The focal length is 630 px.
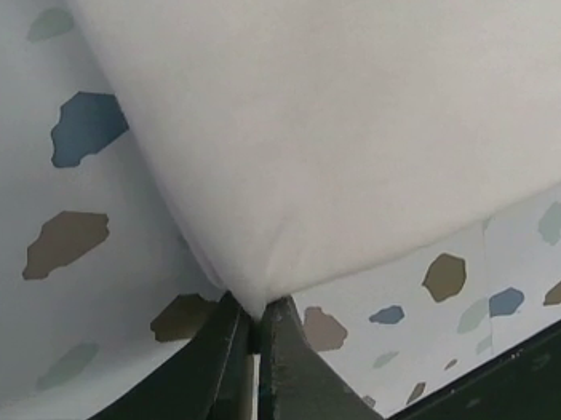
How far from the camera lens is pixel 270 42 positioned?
12.0cm

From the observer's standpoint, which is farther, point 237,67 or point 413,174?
point 413,174

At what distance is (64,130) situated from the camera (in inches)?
4.69

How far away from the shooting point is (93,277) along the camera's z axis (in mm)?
138

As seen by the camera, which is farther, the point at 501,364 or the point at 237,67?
the point at 501,364

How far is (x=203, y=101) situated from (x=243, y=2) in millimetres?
20

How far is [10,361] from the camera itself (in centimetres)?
14.1

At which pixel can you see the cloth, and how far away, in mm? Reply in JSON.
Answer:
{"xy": [379, 35], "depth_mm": 128}

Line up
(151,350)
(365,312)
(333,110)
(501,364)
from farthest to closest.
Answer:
1. (501,364)
2. (365,312)
3. (151,350)
4. (333,110)

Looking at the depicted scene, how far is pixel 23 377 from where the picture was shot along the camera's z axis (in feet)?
0.473

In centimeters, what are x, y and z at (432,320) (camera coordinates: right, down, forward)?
(4.7, 3.4, 19.2)

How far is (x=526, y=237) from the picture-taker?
0.190 m

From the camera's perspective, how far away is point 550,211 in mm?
188

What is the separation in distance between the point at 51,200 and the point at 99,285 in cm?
2.4

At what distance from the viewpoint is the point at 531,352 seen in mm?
221

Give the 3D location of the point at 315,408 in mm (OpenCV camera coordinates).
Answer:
(5, 26, 80)

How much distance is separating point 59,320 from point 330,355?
7.8 cm

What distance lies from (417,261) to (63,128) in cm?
10.3
